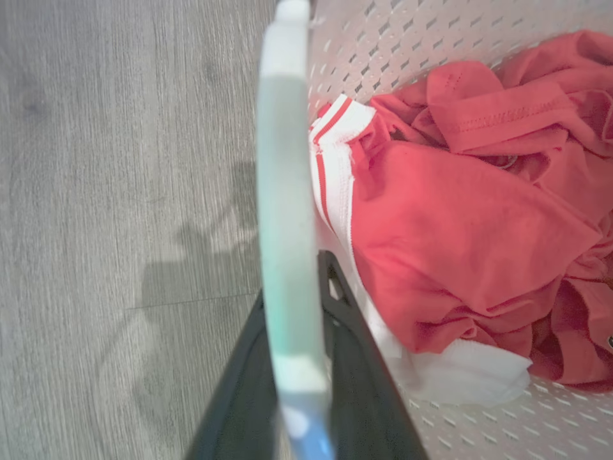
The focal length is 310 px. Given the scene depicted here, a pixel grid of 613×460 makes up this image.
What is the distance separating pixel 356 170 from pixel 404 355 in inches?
4.20

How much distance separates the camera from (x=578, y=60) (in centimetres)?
15.7

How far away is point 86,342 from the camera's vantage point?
0.24m

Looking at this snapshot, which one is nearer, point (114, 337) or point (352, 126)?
point (352, 126)

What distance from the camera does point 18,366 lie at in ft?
0.77

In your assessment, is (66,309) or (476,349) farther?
(66,309)

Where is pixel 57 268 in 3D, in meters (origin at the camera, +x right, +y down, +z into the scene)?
(-0.189, 0.029, 0.238)

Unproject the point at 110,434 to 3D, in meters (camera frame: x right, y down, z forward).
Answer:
(-0.150, 0.156, 0.240)

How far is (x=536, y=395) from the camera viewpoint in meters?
0.17

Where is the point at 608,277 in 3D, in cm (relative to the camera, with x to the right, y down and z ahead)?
(20.3, 3.2, 19.9)

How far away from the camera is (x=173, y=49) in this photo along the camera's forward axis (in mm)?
248

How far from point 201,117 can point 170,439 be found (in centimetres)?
25.3

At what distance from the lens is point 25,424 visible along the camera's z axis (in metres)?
0.23

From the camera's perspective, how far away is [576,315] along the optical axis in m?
0.18

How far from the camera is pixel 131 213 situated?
0.797ft

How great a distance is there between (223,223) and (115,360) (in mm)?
132

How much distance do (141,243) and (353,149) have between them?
17.9 centimetres

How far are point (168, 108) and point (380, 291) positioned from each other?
213 millimetres

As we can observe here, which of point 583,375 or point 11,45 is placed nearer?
point 583,375

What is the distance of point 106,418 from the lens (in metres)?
0.24

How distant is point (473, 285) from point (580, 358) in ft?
0.26
